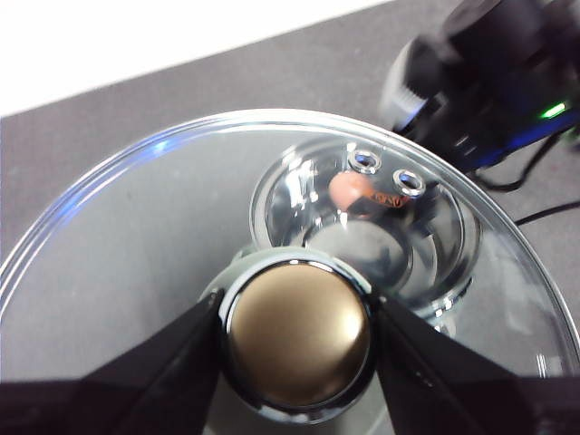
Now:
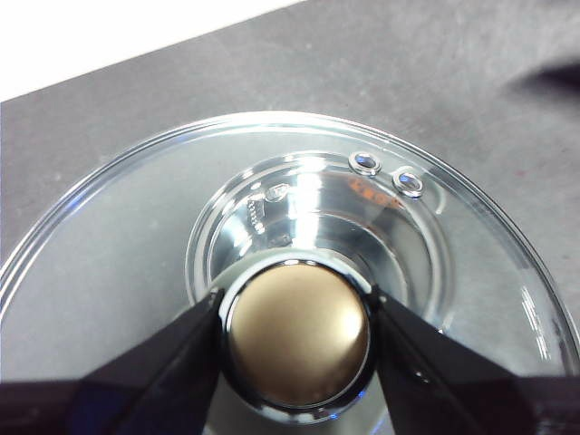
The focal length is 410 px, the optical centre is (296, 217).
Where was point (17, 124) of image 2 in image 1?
[101, 109]
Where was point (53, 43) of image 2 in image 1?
[137, 41]
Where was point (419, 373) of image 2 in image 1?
on the gripper
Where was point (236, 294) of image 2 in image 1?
moved
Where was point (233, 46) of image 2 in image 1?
[288, 50]
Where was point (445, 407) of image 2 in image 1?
on the gripper
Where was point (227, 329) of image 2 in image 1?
moved
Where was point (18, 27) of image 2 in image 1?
[110, 24]
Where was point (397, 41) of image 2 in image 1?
hidden
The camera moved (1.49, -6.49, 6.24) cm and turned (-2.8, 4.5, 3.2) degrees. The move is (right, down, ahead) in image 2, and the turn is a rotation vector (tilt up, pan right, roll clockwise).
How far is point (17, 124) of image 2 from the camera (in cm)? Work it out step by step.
In image 1: (101, 109)
Lens distortion: small
Corrected for the turn = (101, 109) rotated by (2.8, -4.5, -3.2) degrees = (50, 95)
Shift in x = 50 − 17 = 33 px
Pixels from centre = 50 − 296 = -246 px
Depth = (focal length × move right − pixels from centre × move ahead) ÷ shift = (410 × 1.49 − (-246) × 6.24) ÷ 33 = (610.9 − (-1535.04)) ÷ 33 = 2145.94 ÷ 33 = 65.0 cm
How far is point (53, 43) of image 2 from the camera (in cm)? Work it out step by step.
In image 1: (137, 41)
Lens distortion: small
Corrected for the turn = (137, 41) rotated by (2.8, -4.5, -3.2) degrees = (84, 21)
Shift in x = 84 − 53 = 31 px
Pixels from centre = 84 − 296 = -212 px
Depth = (focal length × move right − pixels from centre × move ahead) ÷ shift = (410 × 1.49 − (-212) × 6.24) ÷ 31 = (610.9 − (-1322.88)) ÷ 31 = 1933.78 ÷ 31 = 62.4 cm
